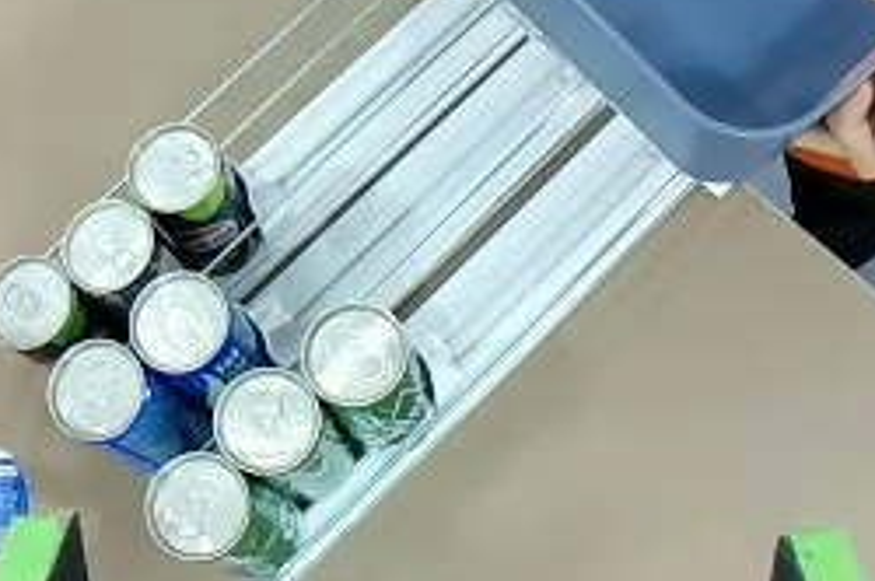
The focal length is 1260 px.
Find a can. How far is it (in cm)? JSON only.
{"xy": [281, 435], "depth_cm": 58.8}
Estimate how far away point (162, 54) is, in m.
0.834
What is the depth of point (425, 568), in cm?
69.5
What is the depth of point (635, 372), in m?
0.719
